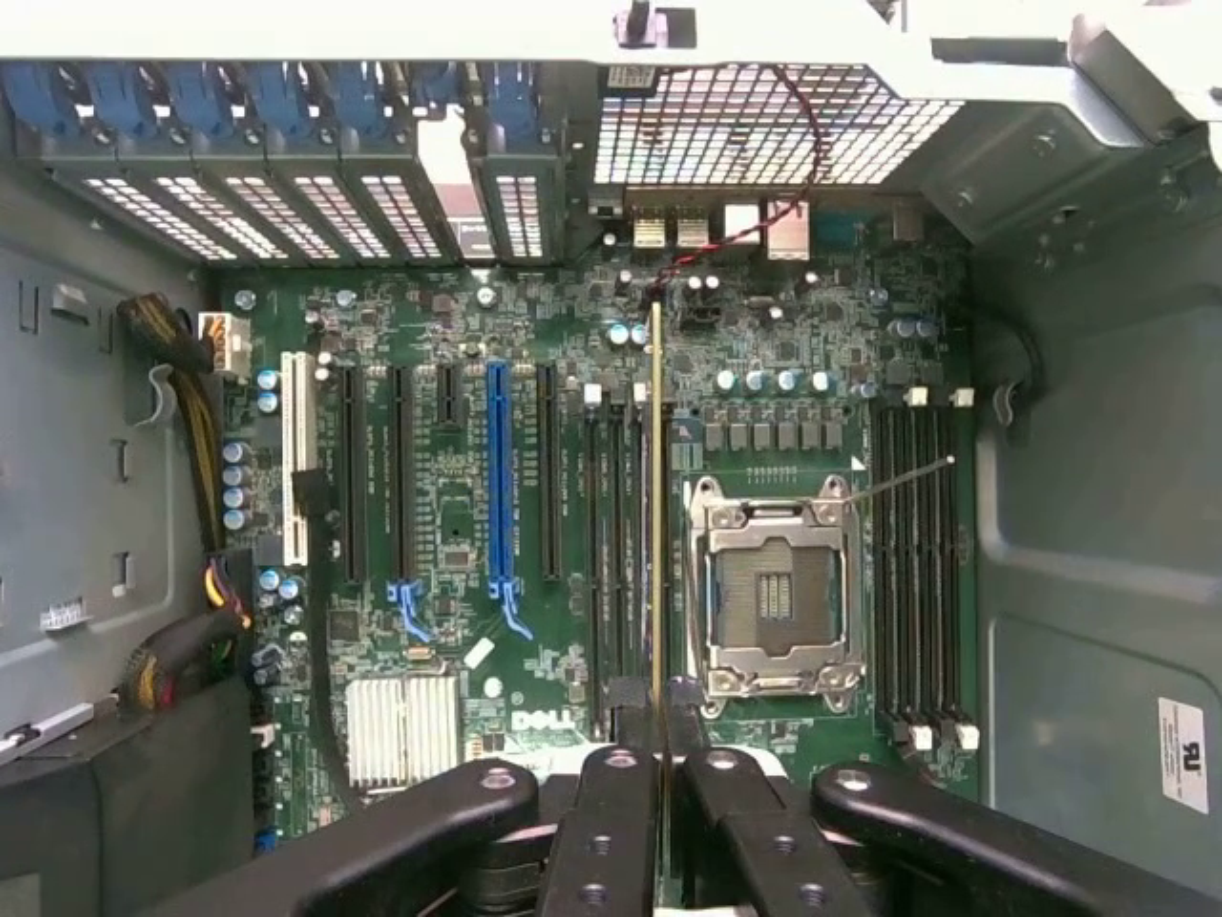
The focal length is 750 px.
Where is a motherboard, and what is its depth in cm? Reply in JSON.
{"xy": [472, 409], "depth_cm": 31.9}
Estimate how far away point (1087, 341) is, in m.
0.26
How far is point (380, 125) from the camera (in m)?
0.20
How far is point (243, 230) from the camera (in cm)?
26.7
